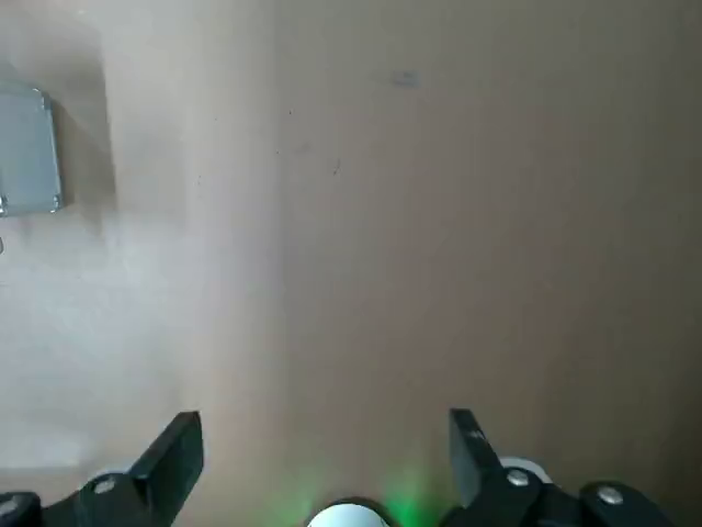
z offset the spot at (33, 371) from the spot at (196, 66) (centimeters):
9.2
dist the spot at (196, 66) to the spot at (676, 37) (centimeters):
64.7
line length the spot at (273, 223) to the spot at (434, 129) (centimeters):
26.5
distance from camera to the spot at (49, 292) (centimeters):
63.5
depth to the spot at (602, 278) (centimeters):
64.2
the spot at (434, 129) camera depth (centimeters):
59.2
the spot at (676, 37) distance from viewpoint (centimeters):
57.0
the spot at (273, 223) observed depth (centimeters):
61.7
